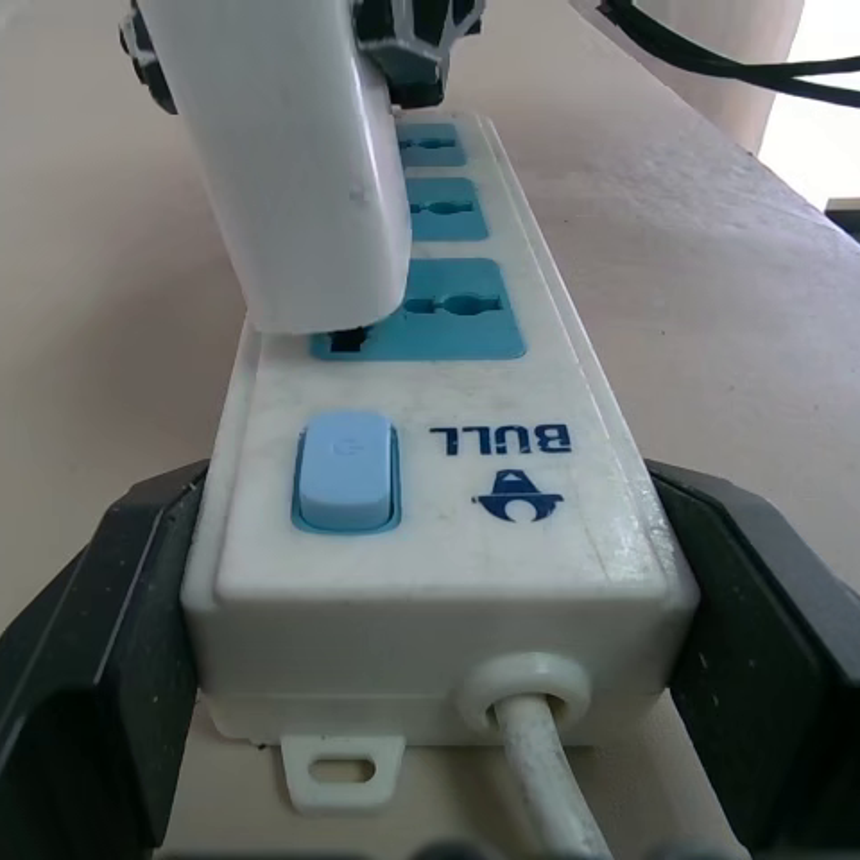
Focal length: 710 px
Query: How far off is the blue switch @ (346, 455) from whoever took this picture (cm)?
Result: 8.5 centimeters.
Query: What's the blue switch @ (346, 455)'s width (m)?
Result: 0.012 meters.
